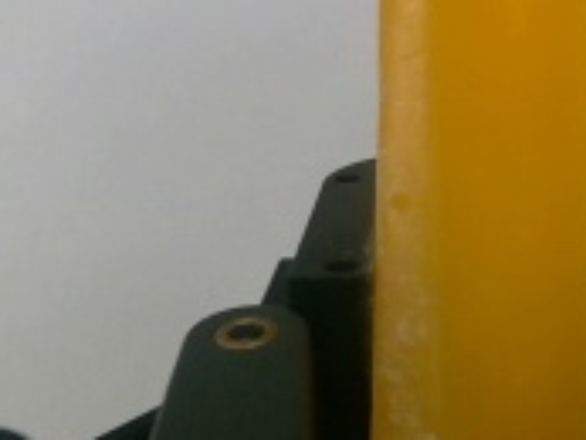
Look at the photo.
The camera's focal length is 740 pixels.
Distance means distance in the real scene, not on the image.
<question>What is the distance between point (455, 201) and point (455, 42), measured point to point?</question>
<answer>It comes to 2 centimetres.</answer>
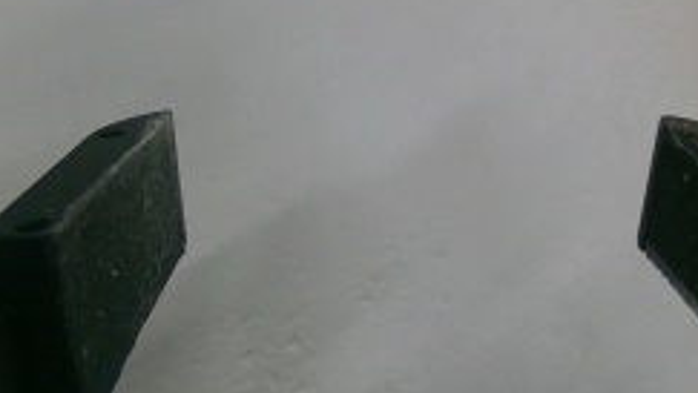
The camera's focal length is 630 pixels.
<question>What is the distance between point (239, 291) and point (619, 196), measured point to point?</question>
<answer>It comes to 9 centimetres.</answer>
